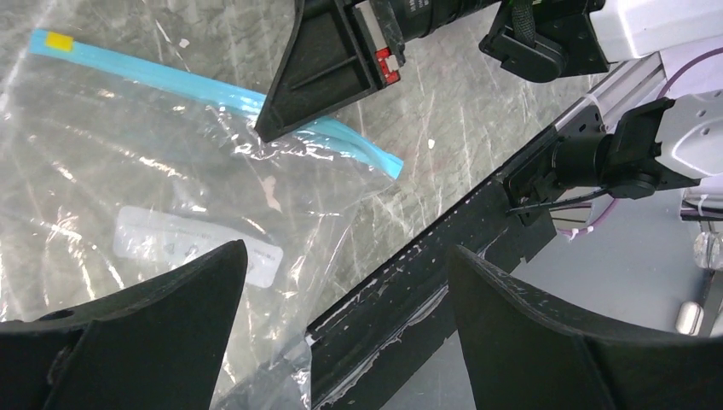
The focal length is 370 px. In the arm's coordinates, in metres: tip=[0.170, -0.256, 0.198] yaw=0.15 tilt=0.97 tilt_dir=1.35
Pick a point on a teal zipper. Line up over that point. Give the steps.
Teal zipper: at (327, 132)
Going straight down, the gripper lands at: (251, 225)
Gap right in the picture: about 0.039 m
Gap up in the picture: about 0.069 m
Picture right, in the arm's axes = (cos(yaw), sin(yaw)) = (cos(0.15), sin(0.15)) = (0.989, 0.149)
Picture up, in the arm's axes = (-sin(yaw), cos(yaw)) = (-0.149, 0.989)
Move = gap right * picture right + gap up * picture up = 0.039 * (0.989, 0.149) + 0.069 * (-0.149, 0.989) = (0.028, 0.074) m
New position = tip + move = (0.170, -0.256) + (0.028, 0.074) = (0.198, -0.182) m
Distance to move = sqrt(0.028^2 + 0.074^2) = 0.079 m
Lined up before moving (within 0.02 m)? 0.079 >= 0.02, so no
